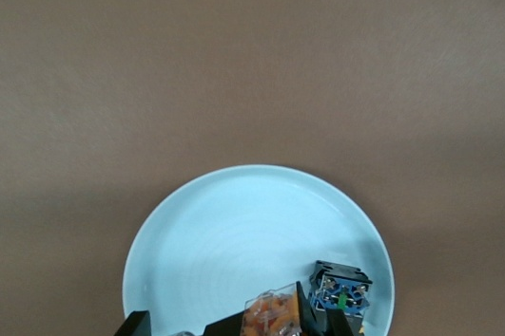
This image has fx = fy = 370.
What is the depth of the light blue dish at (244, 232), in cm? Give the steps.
Physical size ~ 17.3 cm
Opposite edges: (131, 250), (388, 259)
Apparent size = sqrt((388 - 131)**2 + (259 - 250)**2) = 257 px
Distance = focal length * physical size / apparent size = 370 * 17.3 / 257 = 24.9 cm
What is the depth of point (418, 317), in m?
0.272
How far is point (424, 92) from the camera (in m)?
0.250
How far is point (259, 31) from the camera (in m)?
0.246
